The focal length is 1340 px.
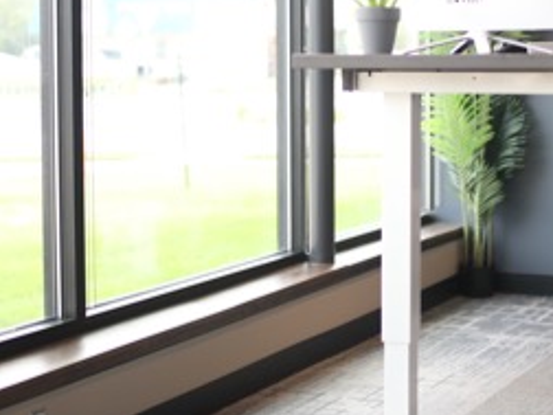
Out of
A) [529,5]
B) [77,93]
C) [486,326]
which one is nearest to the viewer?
[529,5]

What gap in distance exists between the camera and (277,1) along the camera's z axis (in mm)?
5306

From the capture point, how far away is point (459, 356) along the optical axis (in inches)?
203

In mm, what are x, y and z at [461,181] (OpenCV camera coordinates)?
(912, -128, 6543)

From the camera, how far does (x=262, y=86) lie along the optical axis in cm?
524

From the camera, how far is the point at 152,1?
4.43 m

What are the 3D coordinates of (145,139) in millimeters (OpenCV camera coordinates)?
(-425, -224, 4418)

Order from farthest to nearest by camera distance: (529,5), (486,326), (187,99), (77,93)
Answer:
(486,326) > (187,99) > (77,93) > (529,5)

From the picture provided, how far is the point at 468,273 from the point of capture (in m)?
6.57

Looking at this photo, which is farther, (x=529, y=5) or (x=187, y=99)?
(x=187, y=99)

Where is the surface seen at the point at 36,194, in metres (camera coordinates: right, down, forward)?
(-0.69, -0.04, 3.93)

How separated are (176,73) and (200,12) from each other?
11.1 inches

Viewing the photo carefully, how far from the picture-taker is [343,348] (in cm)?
526

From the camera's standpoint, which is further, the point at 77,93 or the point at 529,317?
the point at 529,317

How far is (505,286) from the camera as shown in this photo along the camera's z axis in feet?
22.0

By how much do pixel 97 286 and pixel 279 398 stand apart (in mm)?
768

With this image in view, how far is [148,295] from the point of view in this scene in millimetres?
4383

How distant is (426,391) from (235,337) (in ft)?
2.26

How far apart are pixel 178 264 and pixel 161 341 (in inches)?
24.4

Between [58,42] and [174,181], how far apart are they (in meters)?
0.84

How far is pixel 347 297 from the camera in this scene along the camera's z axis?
529 cm

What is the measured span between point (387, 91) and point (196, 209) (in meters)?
1.85
